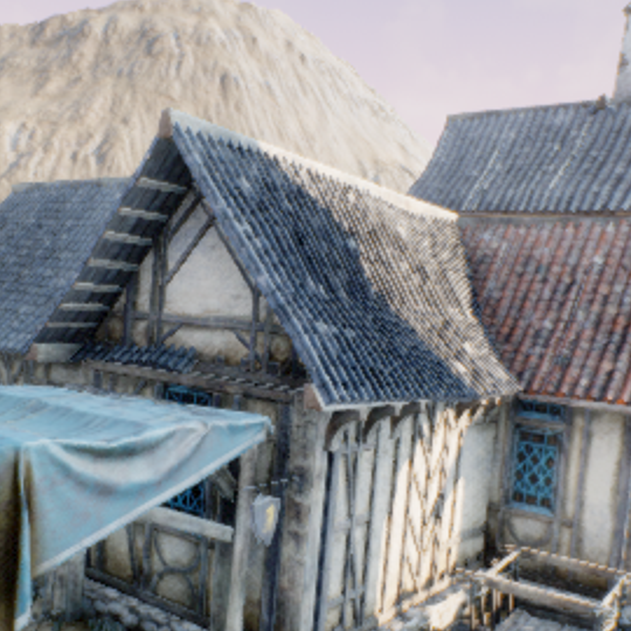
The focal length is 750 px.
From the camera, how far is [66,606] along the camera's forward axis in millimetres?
9411

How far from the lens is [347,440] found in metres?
8.40

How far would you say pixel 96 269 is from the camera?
967 centimetres

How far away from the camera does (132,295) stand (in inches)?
398

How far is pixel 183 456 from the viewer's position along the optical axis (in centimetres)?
690

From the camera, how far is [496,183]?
60.1 feet

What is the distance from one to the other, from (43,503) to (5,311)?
736 centimetres

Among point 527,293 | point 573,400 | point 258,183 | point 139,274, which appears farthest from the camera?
point 527,293

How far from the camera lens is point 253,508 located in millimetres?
7566

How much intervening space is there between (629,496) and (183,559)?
257 inches

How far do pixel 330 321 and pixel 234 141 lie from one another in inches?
111

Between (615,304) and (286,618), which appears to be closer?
(286,618)

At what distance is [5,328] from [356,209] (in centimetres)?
585

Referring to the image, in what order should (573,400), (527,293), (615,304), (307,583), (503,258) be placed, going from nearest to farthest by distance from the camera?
(307,583) < (573,400) < (615,304) < (527,293) < (503,258)

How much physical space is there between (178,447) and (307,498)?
1.82m

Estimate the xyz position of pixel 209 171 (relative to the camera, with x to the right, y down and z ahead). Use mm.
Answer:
(-1230, -1617, 8595)

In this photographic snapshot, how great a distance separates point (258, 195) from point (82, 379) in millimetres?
3654

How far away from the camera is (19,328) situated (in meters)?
11.5

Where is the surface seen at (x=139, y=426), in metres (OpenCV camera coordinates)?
(-1.62, 1.02, 6.71)

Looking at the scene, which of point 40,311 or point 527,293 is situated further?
point 527,293

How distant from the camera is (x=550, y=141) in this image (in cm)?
1877

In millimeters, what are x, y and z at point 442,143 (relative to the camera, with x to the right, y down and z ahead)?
(3360, -4538, 20495)
